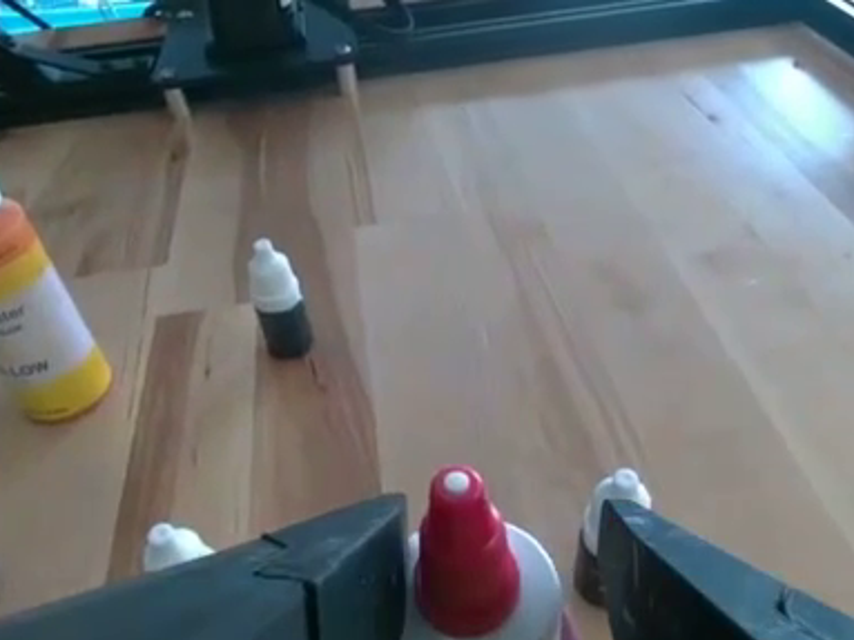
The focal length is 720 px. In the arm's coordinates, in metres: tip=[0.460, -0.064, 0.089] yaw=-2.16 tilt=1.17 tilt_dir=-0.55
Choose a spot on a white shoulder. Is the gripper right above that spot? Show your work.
White shoulder: pixel (547, 636)
Spot straight below the gripper: (514, 528)
Gap right in the picture ~ 0.004 m
Gap up in the picture ~ -0.015 m
Picture right, in the arm's axes = (cos(yaw), sin(yaw)) = (cos(-2.16), sin(-2.16)) = (-0.556, -0.831)
Picture up, in the arm's axes = (-sin(yaw), cos(yaw)) = (0.831, -0.556)
Move = gap right * picture right + gap up * picture up = 0.004 * (-0.556, -0.831) + (-0.015) * (0.831, -0.556) = (-0.015, 0.005) m
New position = tip + move = (0.460, -0.064) + (-0.015, 0.005) = (0.445, -0.059) m
Length of the move = sqrt((-0.015)**2 + 0.005**2) = 0.016 m
Lined up (within 0.02 m)? 0.016 < 0.02, so yes
